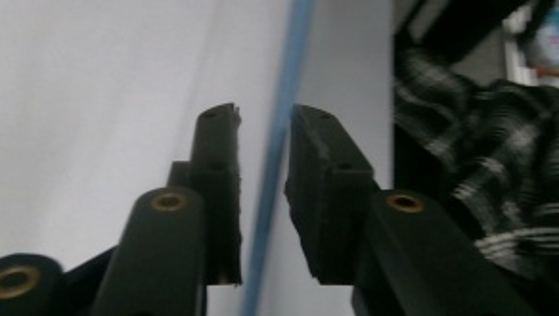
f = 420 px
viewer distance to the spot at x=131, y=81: 230 mm
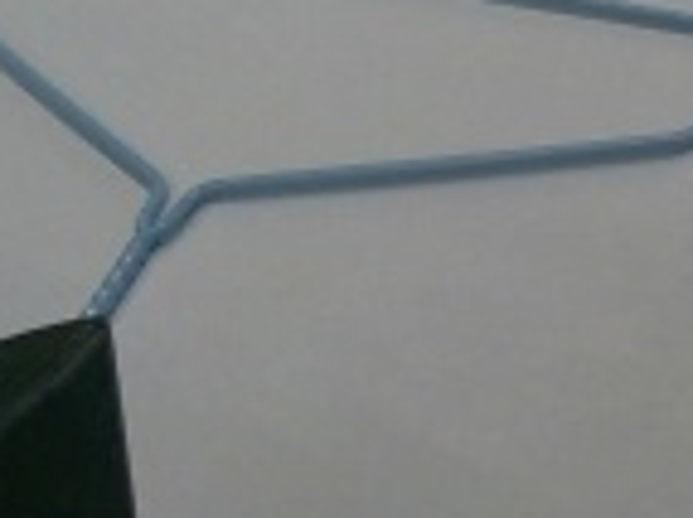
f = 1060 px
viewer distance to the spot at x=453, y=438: 231 mm
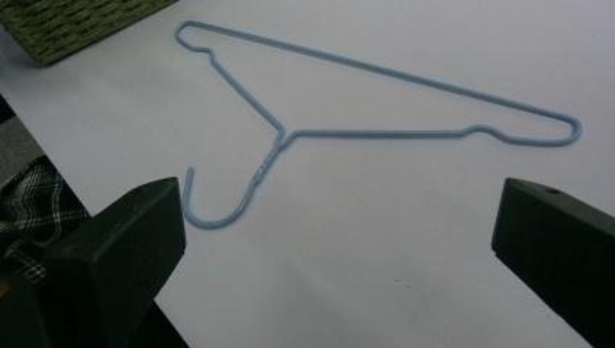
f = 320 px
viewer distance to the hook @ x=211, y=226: 218 mm
